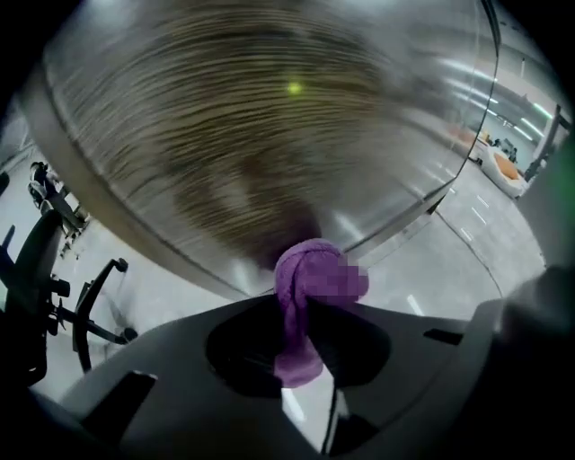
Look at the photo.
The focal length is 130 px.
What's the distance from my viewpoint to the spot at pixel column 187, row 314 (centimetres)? 30.8 centimetres, roughly.
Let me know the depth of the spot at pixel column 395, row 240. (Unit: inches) The camera is 16.1 inches from the spot at pixel column 395, row 240.
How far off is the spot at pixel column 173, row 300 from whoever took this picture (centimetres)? About 33.1 centimetres.
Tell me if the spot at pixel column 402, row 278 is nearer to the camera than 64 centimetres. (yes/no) yes
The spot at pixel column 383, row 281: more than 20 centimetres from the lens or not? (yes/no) yes
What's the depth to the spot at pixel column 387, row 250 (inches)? Its depth is about 15.4 inches.
